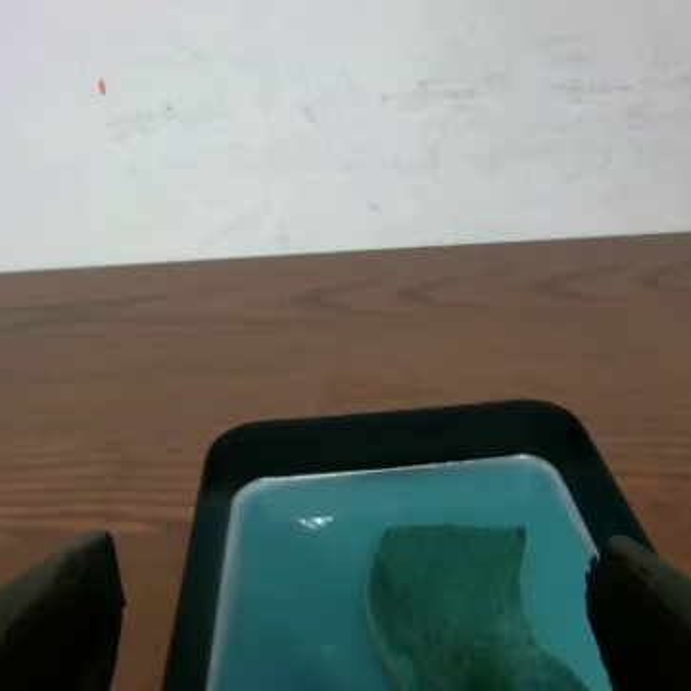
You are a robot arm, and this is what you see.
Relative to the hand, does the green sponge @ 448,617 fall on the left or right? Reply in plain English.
To line up with the green sponge @ 448,617, the gripper must shift right.
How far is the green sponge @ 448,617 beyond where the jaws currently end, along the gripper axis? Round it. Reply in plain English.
The fingertips would come level with the green sponge @ 448,617 after a forward move of 9 cm.
